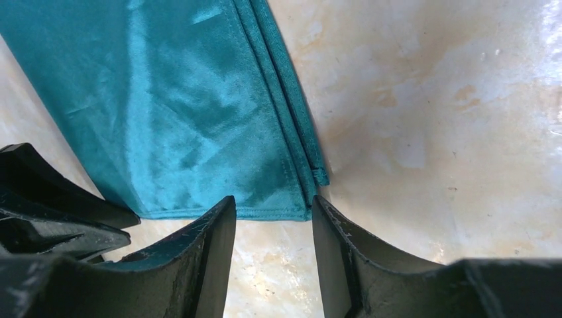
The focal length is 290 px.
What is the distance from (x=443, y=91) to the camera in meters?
0.11

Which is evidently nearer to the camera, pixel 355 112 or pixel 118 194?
pixel 355 112

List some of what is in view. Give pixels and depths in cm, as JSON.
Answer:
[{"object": "napkin", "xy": [185, 112], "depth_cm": 18.2}]

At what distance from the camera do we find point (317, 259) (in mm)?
128

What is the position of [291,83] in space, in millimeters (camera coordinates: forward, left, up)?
(135, -5, 36)

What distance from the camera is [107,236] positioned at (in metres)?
0.25

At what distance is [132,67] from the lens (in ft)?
0.61

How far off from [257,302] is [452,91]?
0.23m

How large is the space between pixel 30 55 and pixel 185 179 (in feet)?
0.60

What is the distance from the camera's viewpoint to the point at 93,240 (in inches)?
9.79

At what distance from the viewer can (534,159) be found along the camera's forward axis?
4.00 inches

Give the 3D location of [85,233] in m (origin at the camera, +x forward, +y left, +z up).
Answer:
(0.244, 0.168, -0.063)

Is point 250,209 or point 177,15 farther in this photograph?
point 250,209

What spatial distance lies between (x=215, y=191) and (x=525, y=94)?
17.3cm

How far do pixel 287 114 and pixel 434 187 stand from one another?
75 mm

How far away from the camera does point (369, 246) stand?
0.08m

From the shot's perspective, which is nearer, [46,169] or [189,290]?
[189,290]

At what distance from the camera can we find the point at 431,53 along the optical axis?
103 mm
